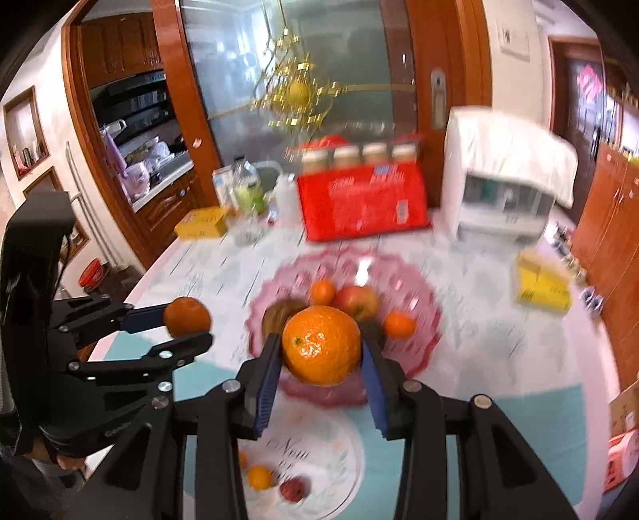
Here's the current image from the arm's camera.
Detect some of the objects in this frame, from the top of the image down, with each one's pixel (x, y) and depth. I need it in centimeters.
1. gold hanging decoration: [291, 87]; 48.8 cm
2. white plastic bottle: [285, 192]; 57.7 cm
3. clear plastic bottle: [247, 193]; 61.3 cm
4. red plastic package: [362, 201]; 48.9 cm
5. yellow box: [208, 222]; 63.6 cm
6. pink plastic plate: [398, 284]; 38.1 cm
7. red apple: [361, 303]; 35.3 cm
8. brown kiwi: [274, 319]; 32.8 cm

